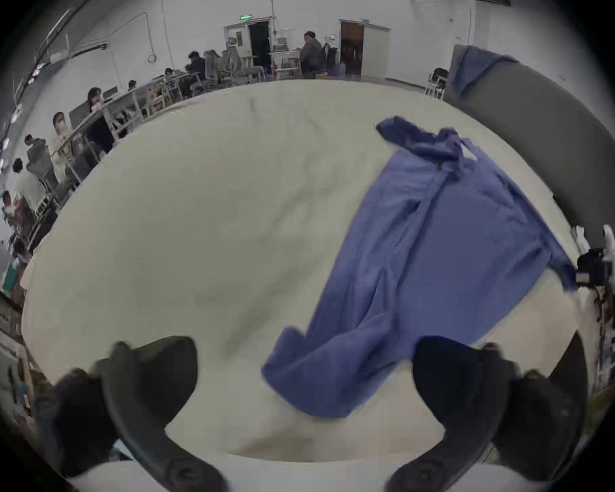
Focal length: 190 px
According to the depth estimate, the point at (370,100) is 542 millimetres from the camera.
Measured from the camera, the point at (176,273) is 174 millimetres away.
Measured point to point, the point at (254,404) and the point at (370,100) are 828 millimetres apart.
